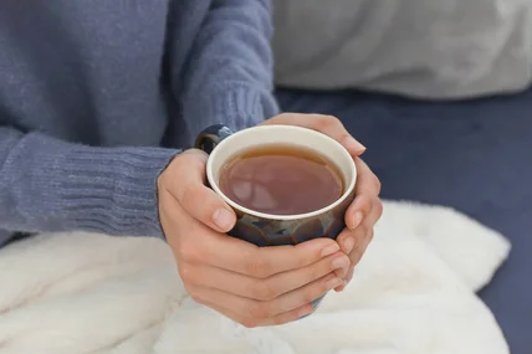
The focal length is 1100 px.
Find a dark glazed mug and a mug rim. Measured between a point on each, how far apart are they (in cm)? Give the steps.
Dark glazed mug: at (275, 222), depth ≈ 68.7 cm
Mug rim: at (291, 215), depth ≈ 69.5 cm
Gap across the image ≈ 1.1 cm
Depth gap = 69.5 − 68.7 = 0.8 cm
Total distance = √(gap across the image² + depth gap²) = √(1.1² + 0.8²) = 1.4 cm
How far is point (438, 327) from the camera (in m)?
0.914
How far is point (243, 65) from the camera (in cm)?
97.7
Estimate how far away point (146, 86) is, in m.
0.954
